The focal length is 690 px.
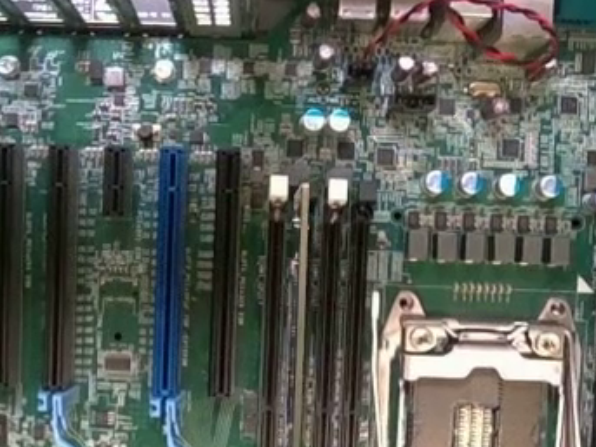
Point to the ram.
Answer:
(301, 357)

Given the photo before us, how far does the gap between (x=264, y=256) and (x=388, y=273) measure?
46 mm

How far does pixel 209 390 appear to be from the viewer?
0.799 feet

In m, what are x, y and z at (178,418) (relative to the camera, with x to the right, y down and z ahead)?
(-0.043, 0.070, 0.238)

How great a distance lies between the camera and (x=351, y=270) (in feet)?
0.830

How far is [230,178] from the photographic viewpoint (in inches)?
9.81

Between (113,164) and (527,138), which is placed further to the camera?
(527,138)

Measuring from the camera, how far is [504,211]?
26.2 cm

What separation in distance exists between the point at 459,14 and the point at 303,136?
0.217ft

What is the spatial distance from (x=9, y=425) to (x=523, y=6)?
0.233 metres

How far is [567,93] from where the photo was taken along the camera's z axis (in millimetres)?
267

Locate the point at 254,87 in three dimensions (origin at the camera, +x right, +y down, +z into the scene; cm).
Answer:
(-1.7, -5.0, 25.9)

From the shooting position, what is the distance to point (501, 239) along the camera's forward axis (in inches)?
10.07

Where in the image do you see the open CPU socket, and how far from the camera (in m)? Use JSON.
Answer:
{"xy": [478, 425], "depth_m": 0.255}

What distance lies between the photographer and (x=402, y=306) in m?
0.257

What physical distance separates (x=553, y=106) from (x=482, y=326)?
0.279 ft

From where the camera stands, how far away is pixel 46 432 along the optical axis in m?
0.245
